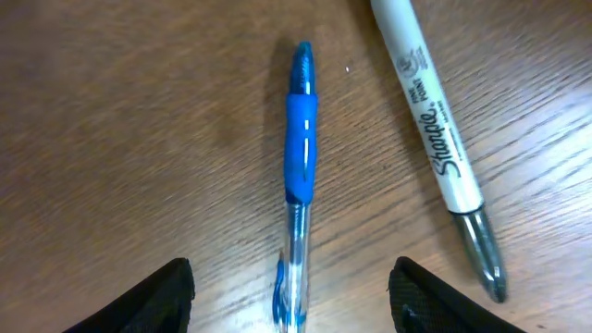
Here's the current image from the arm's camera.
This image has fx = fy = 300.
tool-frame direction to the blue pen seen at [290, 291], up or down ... down
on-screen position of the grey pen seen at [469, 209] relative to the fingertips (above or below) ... above
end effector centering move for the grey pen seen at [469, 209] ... right by 64 mm; up by 10 mm
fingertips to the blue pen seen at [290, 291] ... 42 mm
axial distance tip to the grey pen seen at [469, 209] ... 21 mm
